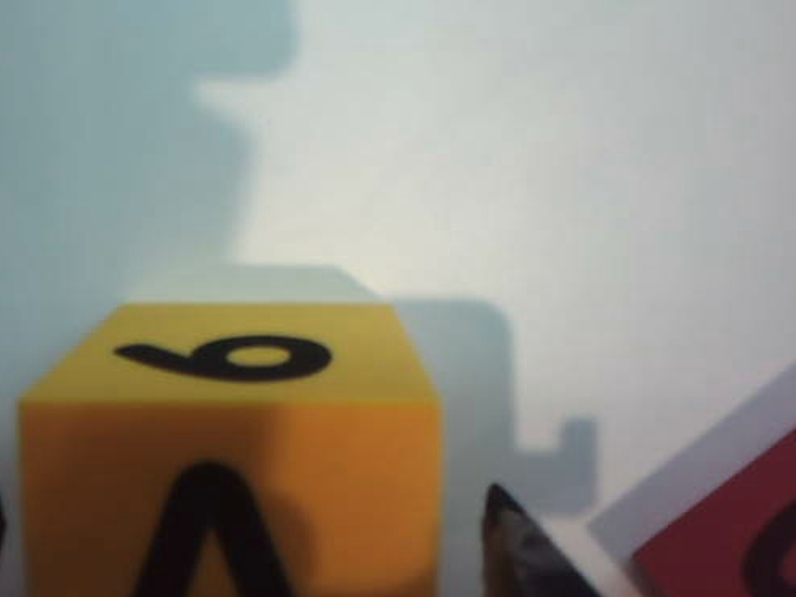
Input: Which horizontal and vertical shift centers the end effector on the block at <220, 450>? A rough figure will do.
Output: 1 mm left, 16 mm up
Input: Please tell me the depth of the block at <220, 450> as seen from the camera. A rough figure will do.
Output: 82 mm
